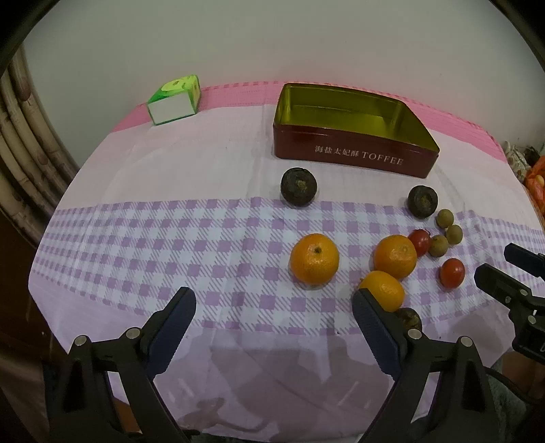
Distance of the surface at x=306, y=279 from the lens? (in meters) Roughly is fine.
0.15m

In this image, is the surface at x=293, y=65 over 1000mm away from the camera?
no

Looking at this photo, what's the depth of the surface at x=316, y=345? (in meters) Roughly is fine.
0.14m

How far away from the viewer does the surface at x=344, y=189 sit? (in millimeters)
224mm

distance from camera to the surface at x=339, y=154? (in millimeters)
233mm

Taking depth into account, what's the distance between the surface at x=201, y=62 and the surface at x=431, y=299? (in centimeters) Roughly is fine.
65cm

